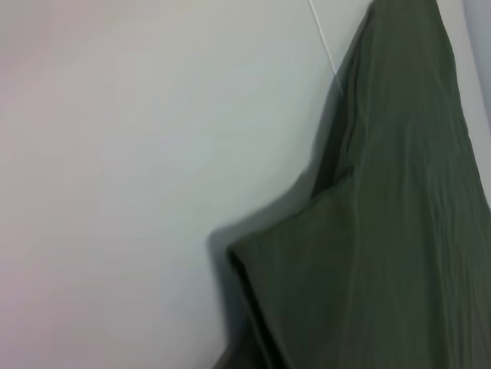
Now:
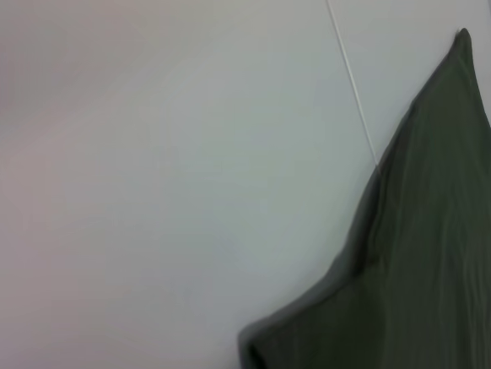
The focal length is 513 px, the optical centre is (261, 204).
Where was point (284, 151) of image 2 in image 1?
[243, 54]
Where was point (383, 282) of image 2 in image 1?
[352, 189]
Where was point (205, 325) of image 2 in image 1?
[174, 228]
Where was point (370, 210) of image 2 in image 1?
[335, 121]
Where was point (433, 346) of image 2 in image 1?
[403, 255]
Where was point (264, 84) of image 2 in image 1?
out of view
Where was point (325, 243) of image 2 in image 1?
[291, 152]
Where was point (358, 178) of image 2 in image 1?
[322, 88]
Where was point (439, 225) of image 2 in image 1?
[403, 139]
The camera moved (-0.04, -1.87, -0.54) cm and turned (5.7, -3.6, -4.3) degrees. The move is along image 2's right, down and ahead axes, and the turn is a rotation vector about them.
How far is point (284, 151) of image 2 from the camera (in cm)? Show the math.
In image 1: (243, 54)
Lens distortion: small
Corrected for the turn = (243, 54) rotated by (-5.7, 3.6, 4.3) degrees = (284, 108)
Shift in y = 108 − 151 = -43 px
Pixels from centre = 108 − 204 = -96 px
Depth = (focal length × move down − pixels from centre × move ahead) ÷ shift = (513 × (-1.87) − (-96) × (-0.54)) ÷ (-43) = (-959.31 − 51.84) ÷ (-43) = -1011.15 ÷ (-43) = 23.5 cm
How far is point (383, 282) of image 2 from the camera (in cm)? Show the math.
In image 1: (352, 189)
Lens distortion: small
Corrected for the turn = (352, 189) rotated by (-5.7, 3.6, 4.3) degrees = (385, 248)
Shift in y = 248 − 282 = -34 px
Pixels from centre = 248 − 204 = 44 px
Depth = (focal length × move down − pixels from centre × move ahead) ÷ shift = (513 × (-1.87) − 44 × (-0.54)) ÷ (-34) = (-959.31 − (-23.76)) ÷ (-34) = -935.55 ÷ (-34) = 27.5 cm
